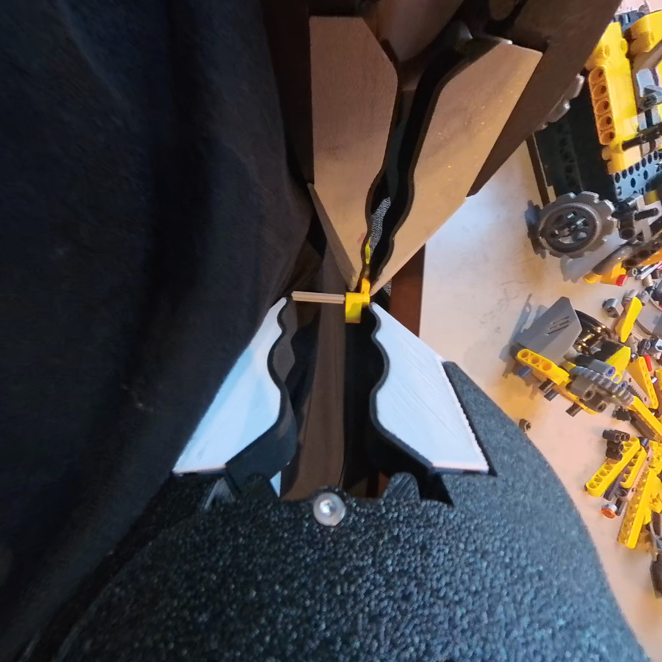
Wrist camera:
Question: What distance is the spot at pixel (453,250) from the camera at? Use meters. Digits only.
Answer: 0.166

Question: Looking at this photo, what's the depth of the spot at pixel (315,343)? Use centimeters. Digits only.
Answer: 14.6

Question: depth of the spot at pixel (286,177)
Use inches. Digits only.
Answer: 3.6

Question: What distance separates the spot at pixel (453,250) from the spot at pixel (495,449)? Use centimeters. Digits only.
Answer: 13.0

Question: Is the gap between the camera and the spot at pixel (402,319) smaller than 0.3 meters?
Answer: Yes.

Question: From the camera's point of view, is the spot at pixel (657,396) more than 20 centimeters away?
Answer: Yes.

